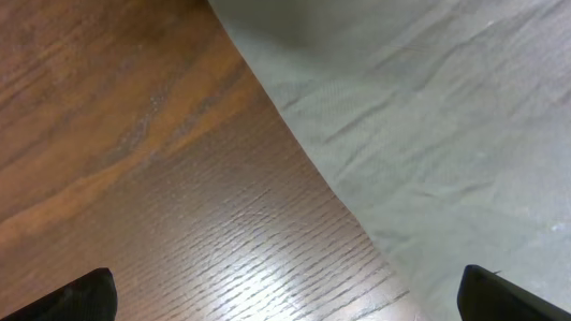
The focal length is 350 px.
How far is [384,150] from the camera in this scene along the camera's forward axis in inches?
8.06

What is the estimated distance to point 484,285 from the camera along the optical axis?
0.277 ft

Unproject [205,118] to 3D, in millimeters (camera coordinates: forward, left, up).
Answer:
(207, 47, 25)

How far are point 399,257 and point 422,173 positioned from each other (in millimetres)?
56

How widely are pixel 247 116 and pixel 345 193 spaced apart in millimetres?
75

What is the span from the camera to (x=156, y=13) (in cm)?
19.7

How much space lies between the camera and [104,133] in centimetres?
20.8

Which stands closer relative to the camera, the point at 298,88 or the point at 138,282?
the point at 298,88

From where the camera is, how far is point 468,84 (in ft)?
0.631

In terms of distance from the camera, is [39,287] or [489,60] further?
[39,287]

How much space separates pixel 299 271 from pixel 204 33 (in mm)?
156

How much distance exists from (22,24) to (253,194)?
164mm

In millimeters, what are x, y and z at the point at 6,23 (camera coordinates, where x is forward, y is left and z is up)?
(196, 157, 78)

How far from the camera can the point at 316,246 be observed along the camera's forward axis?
0.723 ft

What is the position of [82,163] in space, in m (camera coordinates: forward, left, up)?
(0.210, 0.124, -0.002)

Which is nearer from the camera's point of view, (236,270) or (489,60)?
(489,60)

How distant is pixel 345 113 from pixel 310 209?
0.206 ft

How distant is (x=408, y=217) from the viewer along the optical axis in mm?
214

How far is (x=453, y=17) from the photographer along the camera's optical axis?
0.183 metres

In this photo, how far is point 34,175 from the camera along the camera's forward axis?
21.1 cm

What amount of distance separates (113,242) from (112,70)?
106mm
